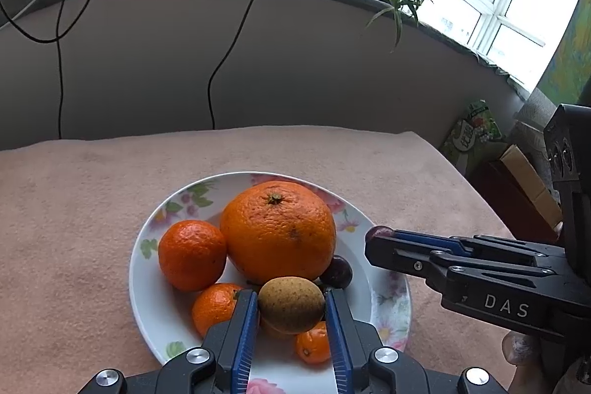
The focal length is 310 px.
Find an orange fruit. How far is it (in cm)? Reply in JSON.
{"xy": [277, 227], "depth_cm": 16.6}
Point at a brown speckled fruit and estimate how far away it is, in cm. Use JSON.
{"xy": [291, 303], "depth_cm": 11.5}
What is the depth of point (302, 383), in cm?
14.4
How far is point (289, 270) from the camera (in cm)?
16.8
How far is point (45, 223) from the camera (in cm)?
17.9
